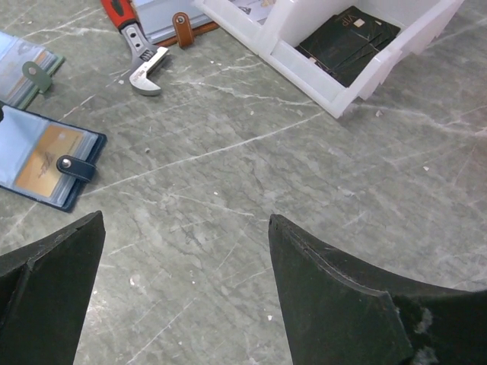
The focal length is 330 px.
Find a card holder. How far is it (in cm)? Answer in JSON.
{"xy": [28, 142], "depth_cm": 40.6}
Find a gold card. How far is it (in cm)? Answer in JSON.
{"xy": [59, 141], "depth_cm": 39.6}
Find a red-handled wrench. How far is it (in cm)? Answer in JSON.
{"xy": [149, 53], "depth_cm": 42.9}
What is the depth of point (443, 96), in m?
0.36
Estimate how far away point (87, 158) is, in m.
0.39
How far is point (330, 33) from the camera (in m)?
0.40
